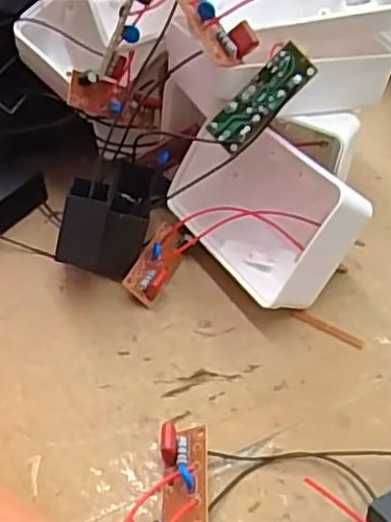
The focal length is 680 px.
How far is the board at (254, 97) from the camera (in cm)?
25.9
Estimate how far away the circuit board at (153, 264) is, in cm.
29.6
